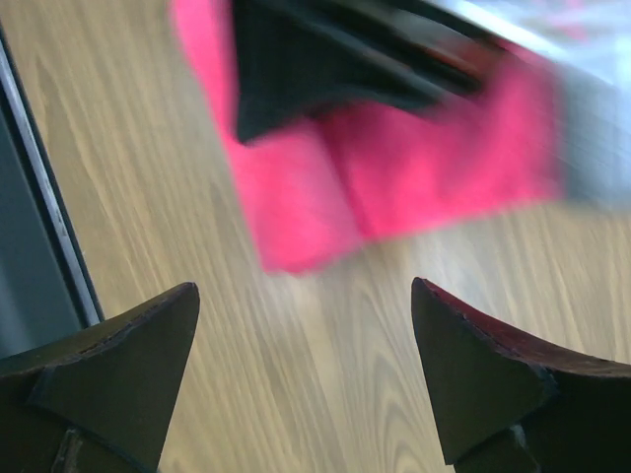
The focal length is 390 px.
### What's the distance to point (244, 221) from the camera position, in centimeters? Number only.
25.2

### Work out which of point (532, 97) and point (170, 227) is closer to the camera.
point (532, 97)

### Report the depth value at point (517, 194). (Unit: centimeters) Number only.
22.7

### How far does the camera sit from point (479, 60), in centimeters? Number only.
12.1

### what depth is point (113, 77) at
(Unit: centimeters) Number only.
24.6

### At what distance from the camera does point (468, 424) appear, in centimeters? Number only.
9.4

### How distant is point (244, 221) from point (532, 97), in centimeters? Number only.
18.3

